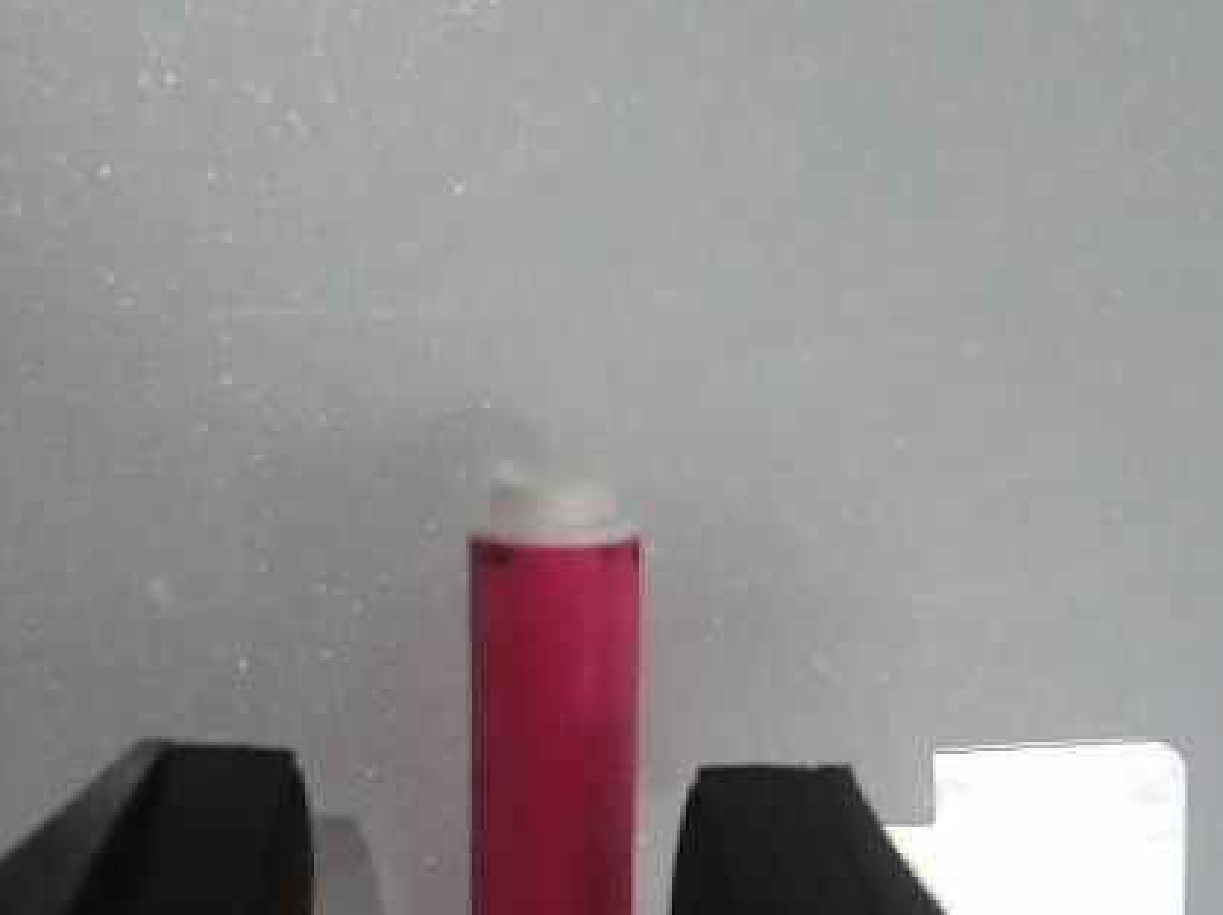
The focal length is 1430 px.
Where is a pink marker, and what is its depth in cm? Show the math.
Location: (555, 552)
Edges: (473, 885), (629, 885)
Size in the image = 629 - 473 = 156 px
True size ≈ 1.4 cm
Depth = focal length * true size / size in the image = 1430 * 1.4 / 156 = 12.8 cm
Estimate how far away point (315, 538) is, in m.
0.137
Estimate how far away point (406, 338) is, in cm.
13.6
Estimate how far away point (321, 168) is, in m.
0.134
